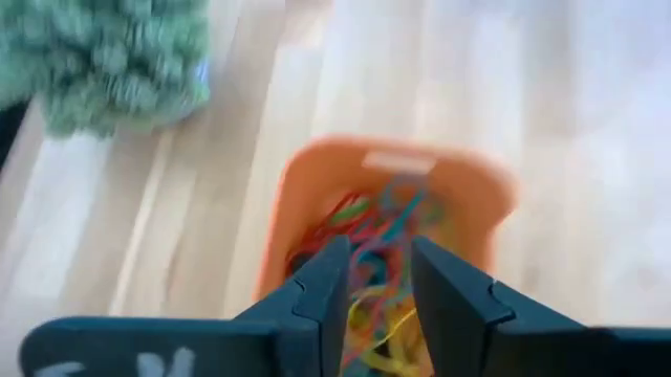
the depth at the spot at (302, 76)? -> 32.4 cm
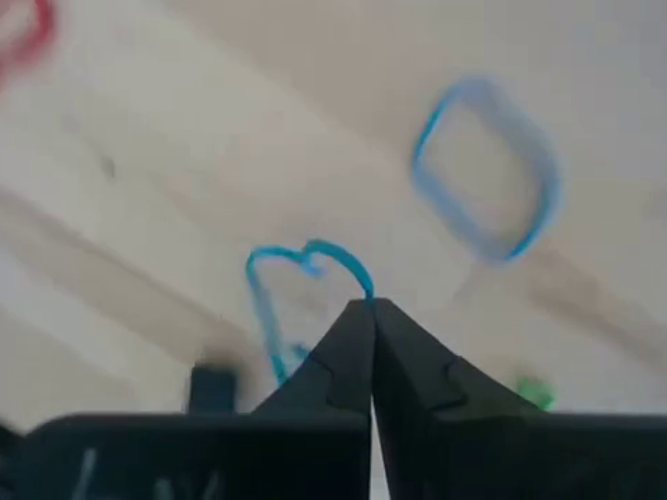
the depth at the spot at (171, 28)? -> 16.6 cm
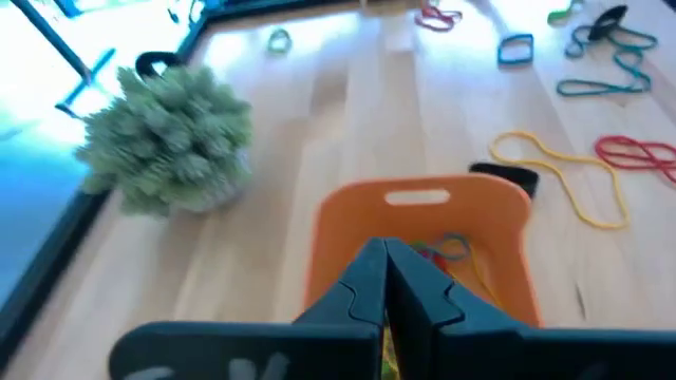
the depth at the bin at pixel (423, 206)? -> 26.4 cm
